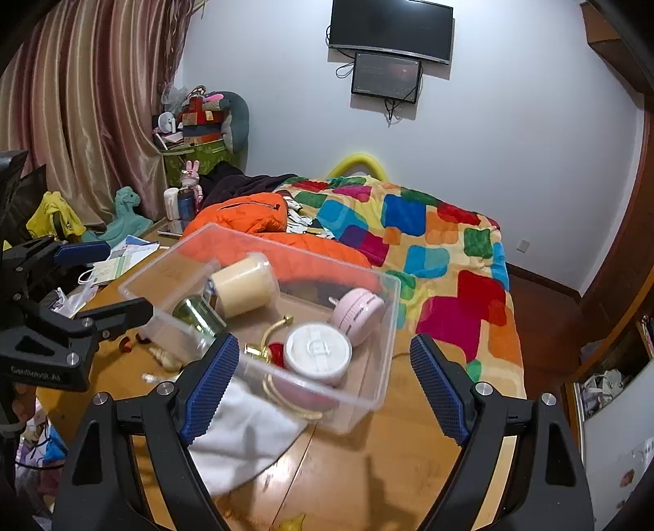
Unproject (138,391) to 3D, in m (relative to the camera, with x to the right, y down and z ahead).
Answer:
(-0.183, 0.120, 0.181)

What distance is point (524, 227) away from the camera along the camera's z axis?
134.7 centimetres

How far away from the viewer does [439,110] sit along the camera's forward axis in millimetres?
1167

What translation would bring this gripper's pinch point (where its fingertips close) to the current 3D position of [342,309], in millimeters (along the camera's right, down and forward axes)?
(19, 1, 120)

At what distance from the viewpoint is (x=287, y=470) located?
0.156 metres

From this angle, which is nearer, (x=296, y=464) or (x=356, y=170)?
(x=296, y=464)

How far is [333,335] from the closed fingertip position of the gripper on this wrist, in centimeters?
11.4

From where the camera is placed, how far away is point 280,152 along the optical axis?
5.514 feet

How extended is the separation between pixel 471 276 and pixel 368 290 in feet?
1.405

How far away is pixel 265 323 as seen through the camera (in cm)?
28.6

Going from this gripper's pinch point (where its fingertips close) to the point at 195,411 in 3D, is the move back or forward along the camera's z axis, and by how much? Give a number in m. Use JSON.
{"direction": "back", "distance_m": 0.064}

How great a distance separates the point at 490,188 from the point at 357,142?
93.1 cm

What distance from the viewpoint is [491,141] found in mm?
1138

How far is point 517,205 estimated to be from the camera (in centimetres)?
128.7

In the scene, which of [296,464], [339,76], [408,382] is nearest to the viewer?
[296,464]

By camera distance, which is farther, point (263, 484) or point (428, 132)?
point (428, 132)

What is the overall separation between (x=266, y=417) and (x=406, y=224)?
0.684 metres

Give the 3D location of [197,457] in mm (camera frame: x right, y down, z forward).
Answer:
(-97, 145, 138)

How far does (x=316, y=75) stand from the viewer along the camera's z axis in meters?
1.270

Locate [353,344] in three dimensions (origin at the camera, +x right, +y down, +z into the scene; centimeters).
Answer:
(3.2, 7.4, 24.9)

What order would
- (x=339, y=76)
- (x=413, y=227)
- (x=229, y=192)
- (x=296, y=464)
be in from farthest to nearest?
(x=339, y=76), (x=229, y=192), (x=413, y=227), (x=296, y=464)

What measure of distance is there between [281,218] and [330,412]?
15.83 inches

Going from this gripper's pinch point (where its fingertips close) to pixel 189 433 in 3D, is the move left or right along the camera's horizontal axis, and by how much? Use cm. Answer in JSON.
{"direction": "left", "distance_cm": 4.1}

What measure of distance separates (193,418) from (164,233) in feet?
3.611

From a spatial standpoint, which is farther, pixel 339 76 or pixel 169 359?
pixel 339 76

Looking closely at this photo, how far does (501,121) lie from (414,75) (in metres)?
0.597

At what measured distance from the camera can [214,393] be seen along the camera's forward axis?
3.17 inches
